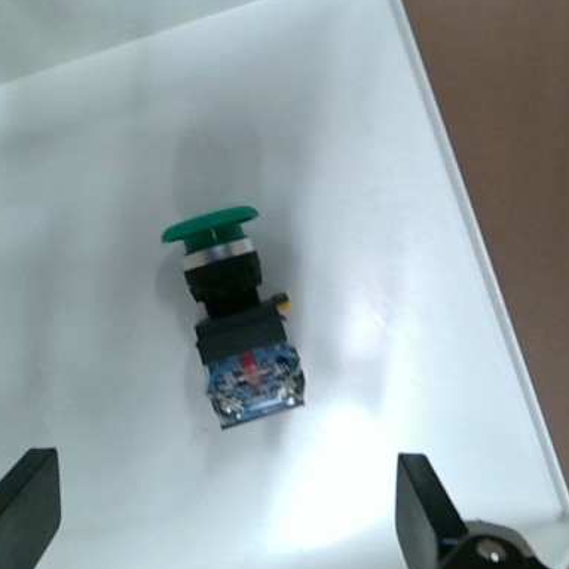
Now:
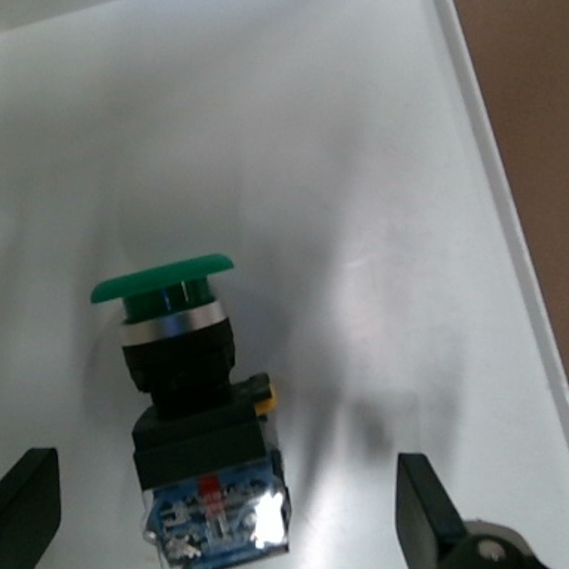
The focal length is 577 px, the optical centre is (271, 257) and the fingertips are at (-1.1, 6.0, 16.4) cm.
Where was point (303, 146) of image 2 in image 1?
[303, 130]
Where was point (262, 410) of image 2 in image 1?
[282, 311]
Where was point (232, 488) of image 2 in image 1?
[264, 361]
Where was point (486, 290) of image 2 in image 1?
[441, 229]
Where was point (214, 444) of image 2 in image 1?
[251, 332]
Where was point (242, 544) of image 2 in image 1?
[273, 400]
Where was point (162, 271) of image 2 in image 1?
[208, 218]
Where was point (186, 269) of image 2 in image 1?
[225, 217]
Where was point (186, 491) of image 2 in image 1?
[232, 364]
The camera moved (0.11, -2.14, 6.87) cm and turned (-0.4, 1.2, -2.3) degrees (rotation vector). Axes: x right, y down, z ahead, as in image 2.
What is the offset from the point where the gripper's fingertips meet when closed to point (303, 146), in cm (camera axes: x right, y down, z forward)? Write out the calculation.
Match in image 1: (303, 130)
Lens distortion: small
Corrected for the turn = (303, 130) rotated by (0.4, -1.2, 2.3) degrees = (296, 127)
Shift in y = 127 - 146 = -19 px
Pixels from centre = 127 - 257 = -130 px
Depth = (focal length * move down - pixels from centre * move ahead) / shift = (577 * (-2.14) - (-130) * 6.87) / (-19) = (-1234.78 - (-893.1)) / (-19) = -341.68 / (-19) = 18.0 cm
Right of the camera = (x - centre x) * depth / focal length = (303 - 271) * 18.0 / 577 = 1.0 cm
Down from the camera = (y - centre y) * depth / focal length = (146 - 257) * 18.0 / 577 = -3.5 cm
Offset = (right, down, depth) - fingertips = (1.0, -3.5, 18.0) - (-1.1, 6.0, 16.4) = (2.1, -9.5, 1.6) cm
Between the fingers? no
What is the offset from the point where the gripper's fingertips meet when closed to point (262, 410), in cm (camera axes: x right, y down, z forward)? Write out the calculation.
Match in image 1: (282, 311)
Lens distortion: small
Corrected for the turn = (282, 311) rotated by (0.4, -1.2, 2.3) degrees = (268, 307)
Shift in y = 307 - 410 = -103 px
Pixels from centre = 307 - 257 = 50 px
Depth = (focal length * move down - pixels from centre * move ahead) / shift = (577 * (-2.14) - 50 * 6.87) / (-103) = (-1234.78 - 343.5) / (-103) = -1578.28 / (-103) = 15.3 cm
Right of the camera = (x - centre x) * depth / focal length = (262 - 271) * 15.3 / 577 = -0.2 cm
Down from the camera = (y - centre y) * depth / focal length = (410 - 257) * 15.3 / 577 = 4.1 cm
Offset = (right, down, depth) - fingertips = (-0.2, 4.1, 15.3) - (-1.1, 6.0, 16.4) = (0.9, -1.9, -1.1) cm
Between the fingers? no
